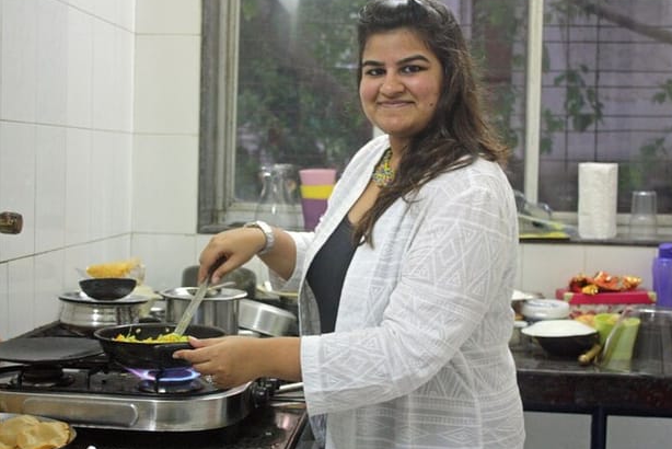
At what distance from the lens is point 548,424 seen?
2.32 m

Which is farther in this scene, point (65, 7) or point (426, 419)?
point (65, 7)

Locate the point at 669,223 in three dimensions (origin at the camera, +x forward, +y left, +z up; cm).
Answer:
(302, -101, 0)

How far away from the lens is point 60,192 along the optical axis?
2.40m

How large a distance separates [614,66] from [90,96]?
156 cm

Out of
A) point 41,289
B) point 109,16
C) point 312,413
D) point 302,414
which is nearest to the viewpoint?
point 312,413

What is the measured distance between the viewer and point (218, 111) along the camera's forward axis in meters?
3.13

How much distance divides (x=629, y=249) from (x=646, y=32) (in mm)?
667

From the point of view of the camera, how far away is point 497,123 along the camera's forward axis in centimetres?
304

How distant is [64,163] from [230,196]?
84cm

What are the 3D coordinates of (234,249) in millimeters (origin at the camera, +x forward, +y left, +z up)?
(1750, 178, -43)

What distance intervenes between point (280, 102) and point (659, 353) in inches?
56.4

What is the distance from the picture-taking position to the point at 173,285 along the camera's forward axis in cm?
306

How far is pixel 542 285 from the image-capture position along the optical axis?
9.59ft

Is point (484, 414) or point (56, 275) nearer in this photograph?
point (484, 414)

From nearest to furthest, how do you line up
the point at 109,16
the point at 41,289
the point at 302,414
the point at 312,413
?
the point at 312,413
the point at 302,414
the point at 41,289
the point at 109,16

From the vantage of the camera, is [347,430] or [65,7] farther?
[65,7]

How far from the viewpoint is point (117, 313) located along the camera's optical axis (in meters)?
2.22

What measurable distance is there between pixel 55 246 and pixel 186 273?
0.52 meters

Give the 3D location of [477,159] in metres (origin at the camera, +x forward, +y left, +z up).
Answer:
(1.52, -0.22, 0.10)

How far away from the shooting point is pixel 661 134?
302cm

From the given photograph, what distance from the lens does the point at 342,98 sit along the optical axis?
10.3 feet

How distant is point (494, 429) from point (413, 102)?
1.71ft
